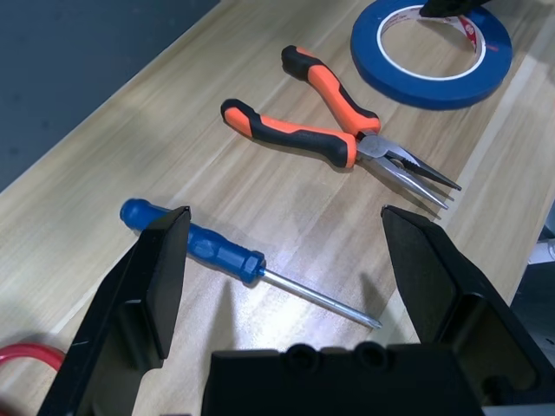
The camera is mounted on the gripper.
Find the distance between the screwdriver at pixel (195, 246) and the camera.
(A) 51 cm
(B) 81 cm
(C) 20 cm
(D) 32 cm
(C) 20 cm
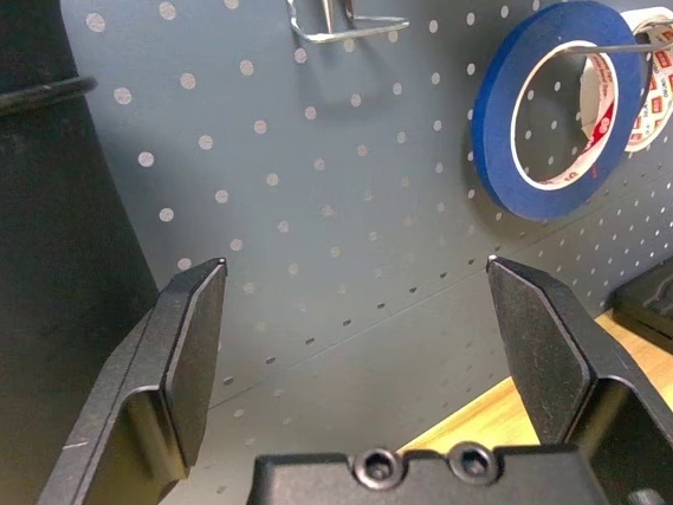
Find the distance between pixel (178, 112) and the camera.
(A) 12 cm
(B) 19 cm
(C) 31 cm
(B) 19 cm
